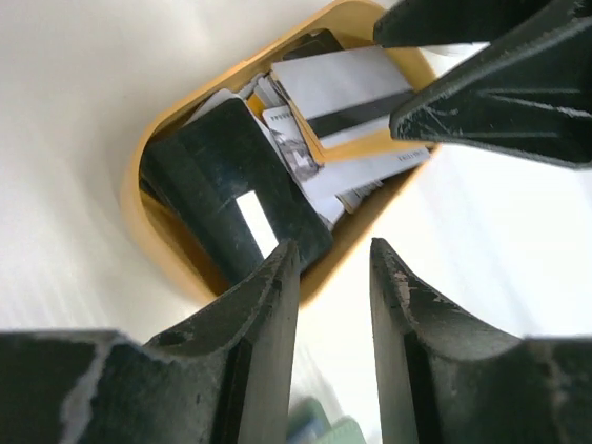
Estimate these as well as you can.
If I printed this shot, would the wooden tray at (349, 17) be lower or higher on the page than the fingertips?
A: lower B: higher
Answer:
B
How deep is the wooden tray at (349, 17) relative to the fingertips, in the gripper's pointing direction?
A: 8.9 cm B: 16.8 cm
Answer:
B
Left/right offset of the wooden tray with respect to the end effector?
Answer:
right by 0.9 cm
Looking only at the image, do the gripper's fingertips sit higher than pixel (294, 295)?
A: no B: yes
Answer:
B
